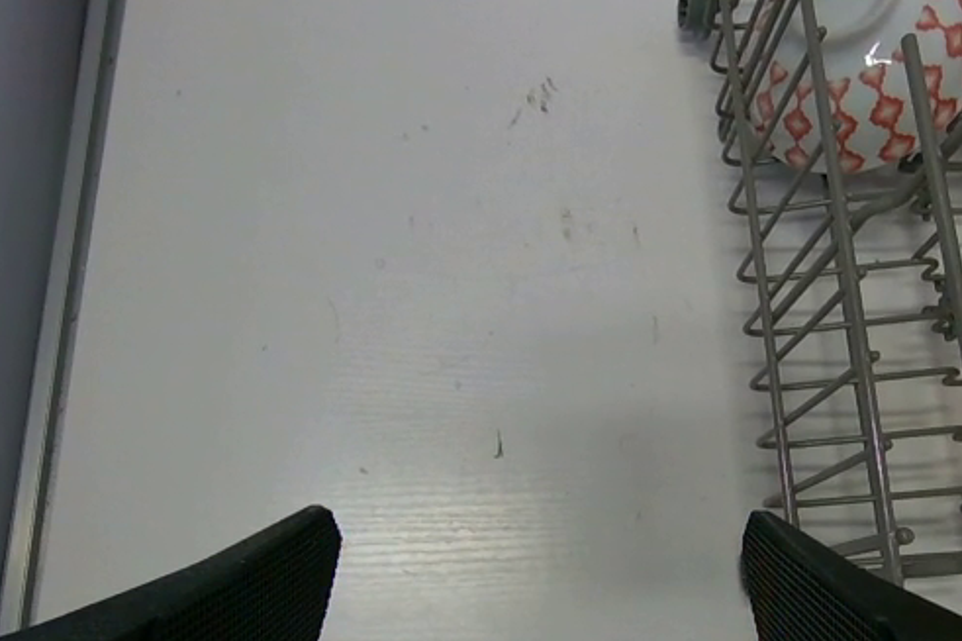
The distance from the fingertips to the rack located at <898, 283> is 14.0 inches.
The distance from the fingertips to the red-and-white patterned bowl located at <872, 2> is 12.3 inches.
